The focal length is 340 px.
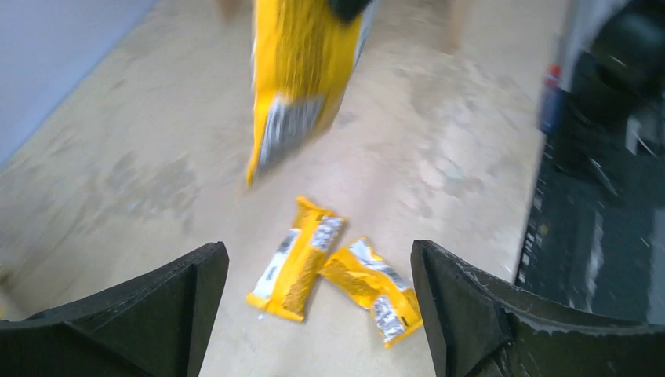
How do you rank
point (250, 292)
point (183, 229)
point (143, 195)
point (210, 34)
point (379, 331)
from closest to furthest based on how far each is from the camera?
point (379, 331) → point (250, 292) → point (183, 229) → point (143, 195) → point (210, 34)

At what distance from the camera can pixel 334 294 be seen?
0.359 metres

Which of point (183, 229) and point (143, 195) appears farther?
point (143, 195)

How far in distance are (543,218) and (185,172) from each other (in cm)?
44.2

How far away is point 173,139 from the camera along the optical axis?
481 mm

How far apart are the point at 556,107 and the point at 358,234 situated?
0.295 meters

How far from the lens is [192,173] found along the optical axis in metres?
0.450

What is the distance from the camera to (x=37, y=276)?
1.343ft

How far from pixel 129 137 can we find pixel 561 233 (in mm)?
576

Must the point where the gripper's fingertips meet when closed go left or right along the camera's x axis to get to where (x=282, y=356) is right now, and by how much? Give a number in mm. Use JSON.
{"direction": "left", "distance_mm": 47}

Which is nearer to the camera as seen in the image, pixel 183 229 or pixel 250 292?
pixel 250 292

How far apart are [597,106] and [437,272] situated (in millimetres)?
393

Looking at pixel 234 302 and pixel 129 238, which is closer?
pixel 234 302

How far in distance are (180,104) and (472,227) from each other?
17.60 inches

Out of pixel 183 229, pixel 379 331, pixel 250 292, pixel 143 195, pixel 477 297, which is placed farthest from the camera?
pixel 143 195

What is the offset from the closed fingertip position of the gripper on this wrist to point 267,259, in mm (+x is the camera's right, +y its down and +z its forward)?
(-73, 52, 237)

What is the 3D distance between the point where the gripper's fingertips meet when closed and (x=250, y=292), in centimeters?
24.3

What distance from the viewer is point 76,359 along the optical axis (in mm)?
62

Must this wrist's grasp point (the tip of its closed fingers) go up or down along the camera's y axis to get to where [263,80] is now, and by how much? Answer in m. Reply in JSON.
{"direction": "up", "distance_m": 0.063}

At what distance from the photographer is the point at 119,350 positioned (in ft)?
0.242

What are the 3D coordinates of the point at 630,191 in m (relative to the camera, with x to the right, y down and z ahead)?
(0.318, -0.001, 0.361)

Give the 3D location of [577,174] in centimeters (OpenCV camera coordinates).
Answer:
(27.1, -1.9, 37.6)

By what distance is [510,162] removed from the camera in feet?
1.320

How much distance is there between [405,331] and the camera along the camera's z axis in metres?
0.306

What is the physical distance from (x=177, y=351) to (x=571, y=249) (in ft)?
1.248

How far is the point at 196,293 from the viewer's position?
0.114m

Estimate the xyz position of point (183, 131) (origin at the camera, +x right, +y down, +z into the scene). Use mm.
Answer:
(-222, -87, 485)
